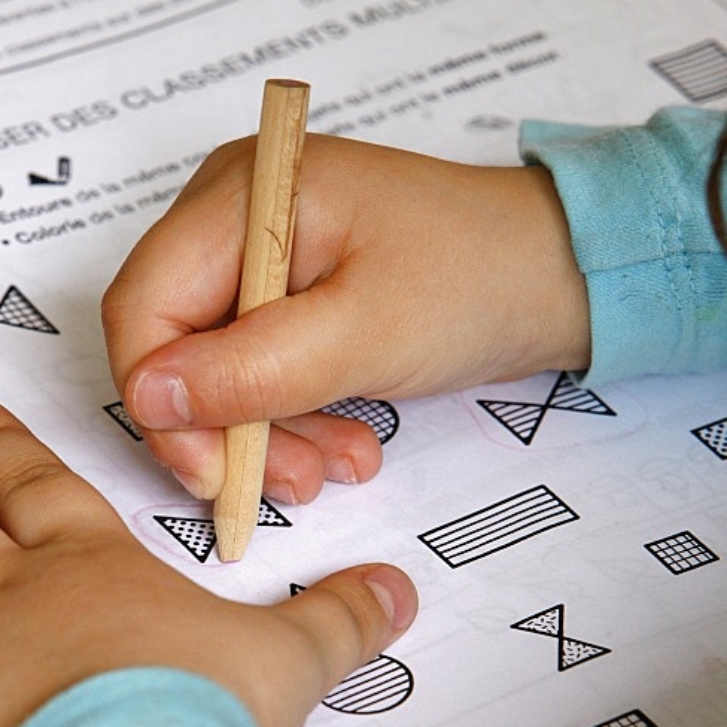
Can u tell how long the wooden pencil at 262,289 is
[centimeters] A rough figure will do. Number only. 8
Estimate how far from the lens the wooden pencil at 262,289 is. [centimeters] A rough figure will do. Number only. 46
